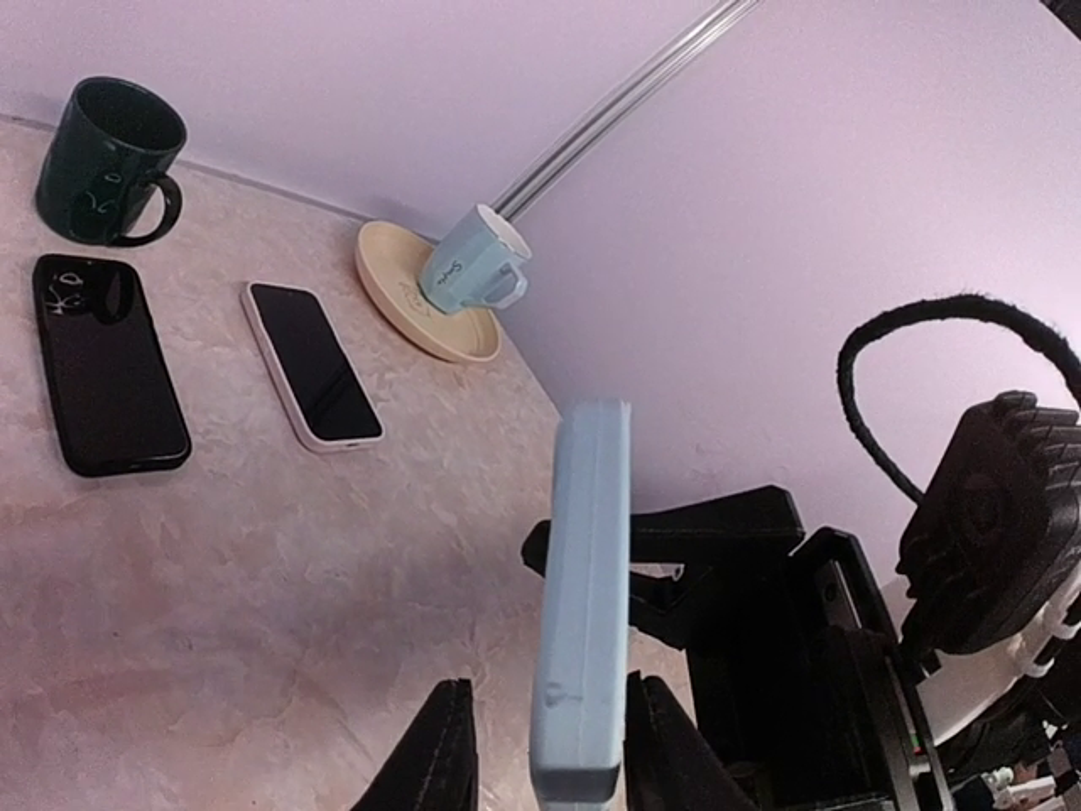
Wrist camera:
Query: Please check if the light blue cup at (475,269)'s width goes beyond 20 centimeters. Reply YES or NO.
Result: NO.
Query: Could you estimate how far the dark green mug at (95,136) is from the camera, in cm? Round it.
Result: The depth is 25 centimeters.
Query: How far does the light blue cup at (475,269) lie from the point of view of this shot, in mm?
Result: Approximately 611 millimeters.
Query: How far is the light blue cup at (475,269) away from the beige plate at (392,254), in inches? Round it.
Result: I get 4 inches.
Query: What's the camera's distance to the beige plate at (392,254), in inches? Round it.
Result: Roughly 25 inches.
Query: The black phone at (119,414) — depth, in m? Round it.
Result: 0.26 meters or so.
